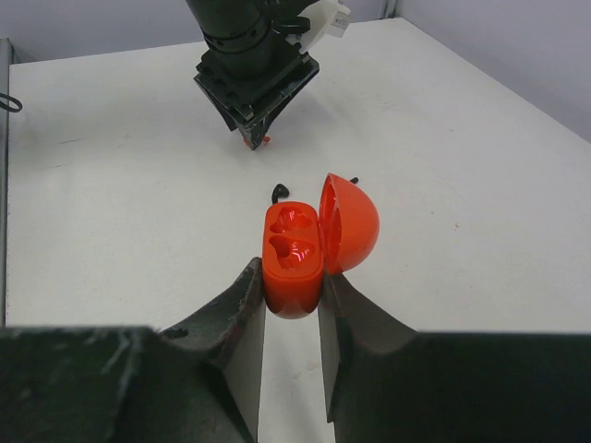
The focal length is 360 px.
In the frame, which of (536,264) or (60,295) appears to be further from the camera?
(536,264)

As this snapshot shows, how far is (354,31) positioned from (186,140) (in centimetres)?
42.4

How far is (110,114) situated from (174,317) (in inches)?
11.81

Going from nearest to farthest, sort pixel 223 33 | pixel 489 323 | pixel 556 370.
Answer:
pixel 556 370
pixel 223 33
pixel 489 323

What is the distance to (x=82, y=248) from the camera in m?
0.322

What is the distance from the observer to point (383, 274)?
330mm

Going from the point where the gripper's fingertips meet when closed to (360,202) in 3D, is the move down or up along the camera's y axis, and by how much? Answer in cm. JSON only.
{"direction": "up", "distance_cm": 2.5}

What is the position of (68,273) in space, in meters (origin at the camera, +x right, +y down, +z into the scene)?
(-0.196, 0.043, 0.306)

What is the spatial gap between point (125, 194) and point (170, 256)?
0.315 feet

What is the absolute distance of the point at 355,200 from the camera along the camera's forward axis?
119mm

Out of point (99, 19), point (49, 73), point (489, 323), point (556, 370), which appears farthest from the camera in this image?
point (99, 19)

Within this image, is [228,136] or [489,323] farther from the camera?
[228,136]

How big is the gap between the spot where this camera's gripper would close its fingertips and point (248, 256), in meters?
0.188

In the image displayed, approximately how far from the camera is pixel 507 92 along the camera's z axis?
56.6 centimetres

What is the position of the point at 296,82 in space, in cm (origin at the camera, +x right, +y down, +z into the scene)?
(0.0, -13.9, 35.2)

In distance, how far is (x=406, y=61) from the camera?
1.997ft

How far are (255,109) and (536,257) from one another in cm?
31.6

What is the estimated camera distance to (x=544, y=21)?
1.716 feet

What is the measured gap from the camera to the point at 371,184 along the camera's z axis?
1.335ft

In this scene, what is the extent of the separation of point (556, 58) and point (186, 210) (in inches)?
22.34

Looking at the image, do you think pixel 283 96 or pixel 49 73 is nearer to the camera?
pixel 283 96

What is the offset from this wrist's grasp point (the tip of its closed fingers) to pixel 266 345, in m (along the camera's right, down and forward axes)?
(-0.022, 0.077, 0.130)

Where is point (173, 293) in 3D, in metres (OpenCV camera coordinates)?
(-0.104, 0.059, 0.301)

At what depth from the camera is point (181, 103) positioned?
0.476 m

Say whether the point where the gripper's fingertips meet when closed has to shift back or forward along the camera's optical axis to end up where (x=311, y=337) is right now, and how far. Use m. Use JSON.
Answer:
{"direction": "forward", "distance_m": 0.138}

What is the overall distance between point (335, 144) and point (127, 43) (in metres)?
0.439

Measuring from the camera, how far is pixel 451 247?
0.357m
